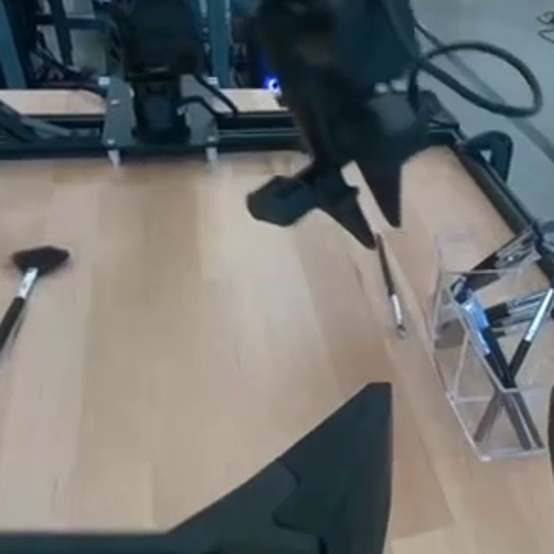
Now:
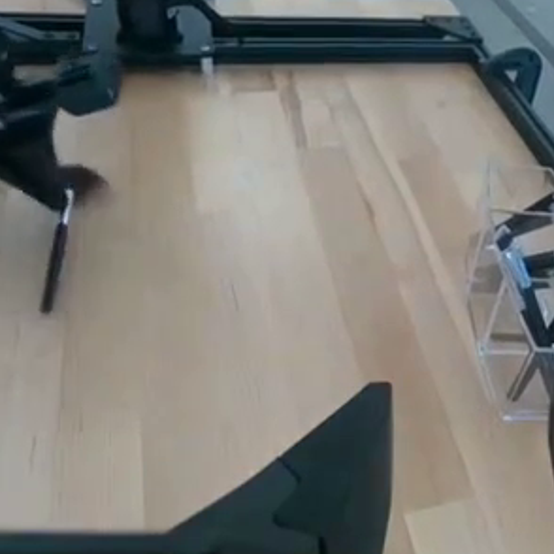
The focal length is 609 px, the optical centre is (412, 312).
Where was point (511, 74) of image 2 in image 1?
[485, 154]
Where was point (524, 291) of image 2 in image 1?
[487, 336]
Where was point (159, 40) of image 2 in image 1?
[169, 133]
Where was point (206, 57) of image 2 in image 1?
[211, 147]
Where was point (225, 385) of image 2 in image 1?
[227, 430]
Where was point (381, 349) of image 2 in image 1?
hidden
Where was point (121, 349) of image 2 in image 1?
[134, 400]
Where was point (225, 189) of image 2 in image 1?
[228, 260]
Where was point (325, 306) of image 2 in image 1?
[317, 360]
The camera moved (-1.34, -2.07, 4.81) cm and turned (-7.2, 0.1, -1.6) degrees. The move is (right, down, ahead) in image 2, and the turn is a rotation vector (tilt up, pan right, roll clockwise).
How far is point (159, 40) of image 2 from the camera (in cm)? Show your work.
Same point in image 1: (169, 133)
Lens distortion: small
Without the rotation = (169, 133) rotated by (7.2, -0.1, 1.6) degrees = (163, 39)
Shift in x = 163 - 159 = 4 px, too small to triangulate
Estimated depth ≈ 62.0 cm
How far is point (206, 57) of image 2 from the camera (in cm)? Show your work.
Same point in image 1: (211, 147)
Lens distortion: small
Without the rotation = (211, 147) rotated by (7.2, -0.1, 1.6) degrees = (207, 55)
Shift in y = 55 - 57 = -2 px, too small to triangulate
Estimated depth ≈ 62.5 cm
